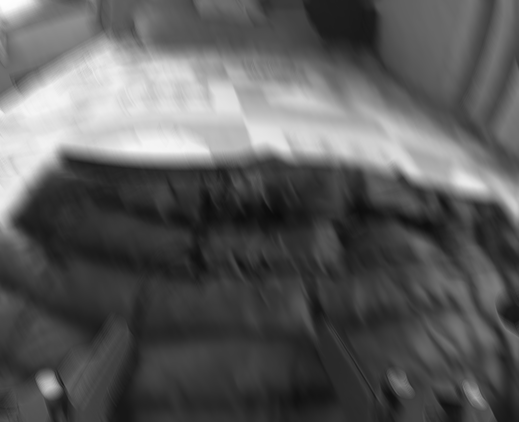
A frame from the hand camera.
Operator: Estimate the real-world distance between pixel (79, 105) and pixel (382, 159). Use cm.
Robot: 49.4
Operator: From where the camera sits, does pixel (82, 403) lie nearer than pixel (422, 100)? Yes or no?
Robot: yes
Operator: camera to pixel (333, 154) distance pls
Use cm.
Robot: 35.1
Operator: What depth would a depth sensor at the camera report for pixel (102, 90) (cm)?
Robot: 47.9
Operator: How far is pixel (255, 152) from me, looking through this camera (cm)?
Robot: 32.0
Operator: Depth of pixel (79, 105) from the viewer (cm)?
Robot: 41.1
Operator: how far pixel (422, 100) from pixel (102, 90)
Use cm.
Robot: 95.5
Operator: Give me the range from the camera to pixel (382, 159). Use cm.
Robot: 37.1
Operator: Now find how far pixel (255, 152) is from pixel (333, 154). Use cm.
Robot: 10.2
